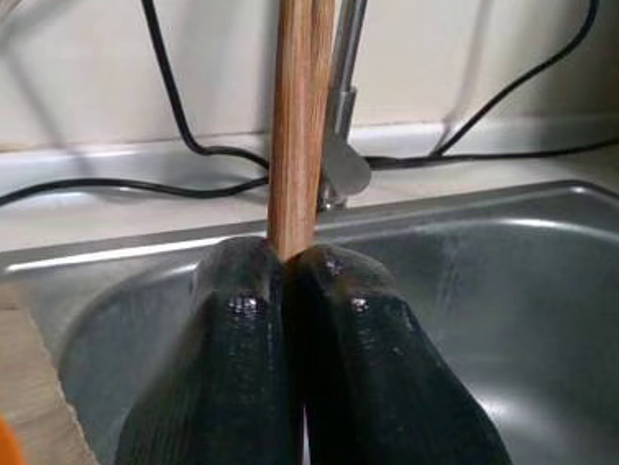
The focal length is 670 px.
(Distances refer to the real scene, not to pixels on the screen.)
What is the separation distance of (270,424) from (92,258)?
34.7 cm

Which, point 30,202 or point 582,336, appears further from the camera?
point 582,336

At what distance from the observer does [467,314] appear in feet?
1.866

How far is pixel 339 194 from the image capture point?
0.470m

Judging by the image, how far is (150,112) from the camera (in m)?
0.463

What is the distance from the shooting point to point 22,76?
401 mm

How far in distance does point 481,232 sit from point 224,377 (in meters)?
0.500

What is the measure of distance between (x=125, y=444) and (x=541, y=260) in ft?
1.761

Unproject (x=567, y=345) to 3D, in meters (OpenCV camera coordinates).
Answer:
(0.212, 0.094, 0.582)

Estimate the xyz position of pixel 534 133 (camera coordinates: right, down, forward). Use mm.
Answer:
(218, -96, 675)

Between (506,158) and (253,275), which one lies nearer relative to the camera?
(253,275)

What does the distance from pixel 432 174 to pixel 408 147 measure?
1.28 inches

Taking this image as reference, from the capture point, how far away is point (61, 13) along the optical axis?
39.6 cm

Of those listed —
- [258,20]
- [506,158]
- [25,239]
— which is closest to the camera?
[25,239]

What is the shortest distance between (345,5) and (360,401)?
1.340 feet

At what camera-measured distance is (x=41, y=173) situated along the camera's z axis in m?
0.427

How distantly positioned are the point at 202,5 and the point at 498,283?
321 millimetres

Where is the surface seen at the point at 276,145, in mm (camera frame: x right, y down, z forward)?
(-6, -16, 121)

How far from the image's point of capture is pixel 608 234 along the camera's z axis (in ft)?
1.814

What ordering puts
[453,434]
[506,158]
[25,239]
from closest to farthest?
[453,434] → [25,239] → [506,158]

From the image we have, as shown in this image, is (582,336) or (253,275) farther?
(582,336)

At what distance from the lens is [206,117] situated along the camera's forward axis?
0.491 m

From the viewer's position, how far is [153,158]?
46.5 cm
